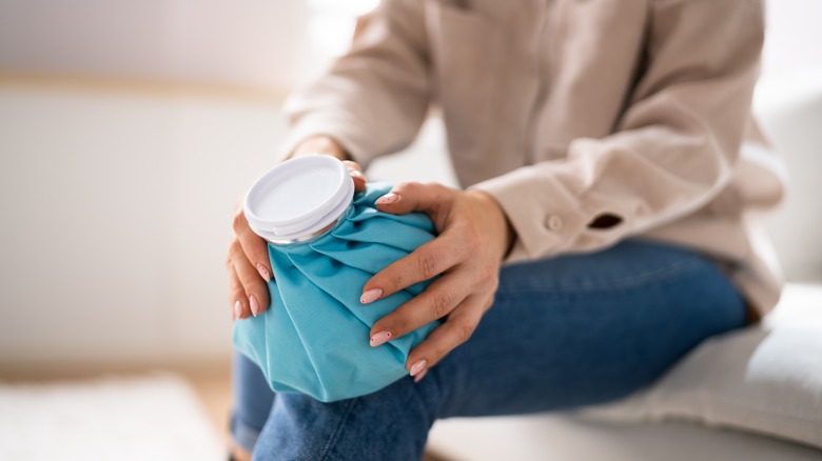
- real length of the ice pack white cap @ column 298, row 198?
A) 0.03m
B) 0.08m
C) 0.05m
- B
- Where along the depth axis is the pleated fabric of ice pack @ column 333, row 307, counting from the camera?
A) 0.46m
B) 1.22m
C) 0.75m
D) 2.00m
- C
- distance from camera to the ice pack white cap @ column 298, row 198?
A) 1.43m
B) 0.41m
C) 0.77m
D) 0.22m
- C
